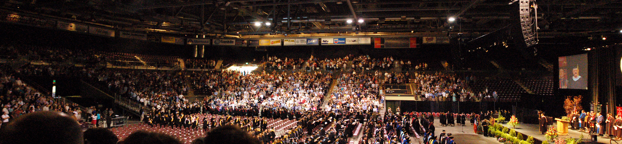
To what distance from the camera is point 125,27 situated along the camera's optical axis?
22.8 meters

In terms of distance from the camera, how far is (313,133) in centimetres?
1318

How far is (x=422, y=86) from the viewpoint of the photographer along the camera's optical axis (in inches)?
1014

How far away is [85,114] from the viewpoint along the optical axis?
56.2ft

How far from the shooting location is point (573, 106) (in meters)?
17.2

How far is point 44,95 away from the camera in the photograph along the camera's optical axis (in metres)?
17.8

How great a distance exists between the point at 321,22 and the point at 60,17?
14.8 meters

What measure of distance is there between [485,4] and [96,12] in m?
14.6

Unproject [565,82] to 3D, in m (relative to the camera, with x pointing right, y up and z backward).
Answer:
(11.92, -0.47, -17.97)

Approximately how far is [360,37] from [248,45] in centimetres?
865

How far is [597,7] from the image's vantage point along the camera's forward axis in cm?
1271

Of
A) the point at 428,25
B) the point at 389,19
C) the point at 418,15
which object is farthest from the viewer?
the point at 428,25

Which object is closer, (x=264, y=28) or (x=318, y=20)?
(x=318, y=20)

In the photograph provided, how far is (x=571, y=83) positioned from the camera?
1740 centimetres

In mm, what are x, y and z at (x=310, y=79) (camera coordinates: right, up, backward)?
(-135, -530, -27039)

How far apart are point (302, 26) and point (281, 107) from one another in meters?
4.92

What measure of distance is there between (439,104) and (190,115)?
14828 millimetres

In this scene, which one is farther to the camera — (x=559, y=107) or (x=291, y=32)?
(x=559, y=107)

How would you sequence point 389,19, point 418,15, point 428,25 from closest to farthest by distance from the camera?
point 418,15 < point 389,19 < point 428,25

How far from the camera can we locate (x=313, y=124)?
1609 cm

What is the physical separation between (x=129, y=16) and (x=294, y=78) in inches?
564

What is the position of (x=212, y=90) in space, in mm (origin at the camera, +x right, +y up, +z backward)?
(-7045, -1334, -25415)

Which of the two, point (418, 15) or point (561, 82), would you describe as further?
point (561, 82)
